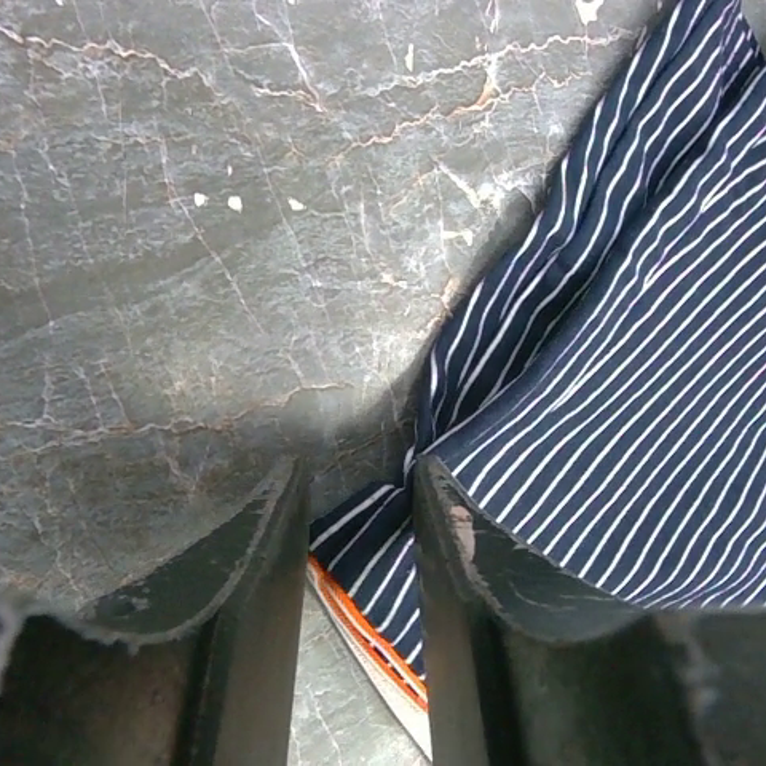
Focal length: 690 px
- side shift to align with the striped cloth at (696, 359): right by 10.4cm
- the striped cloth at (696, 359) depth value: 21.2cm
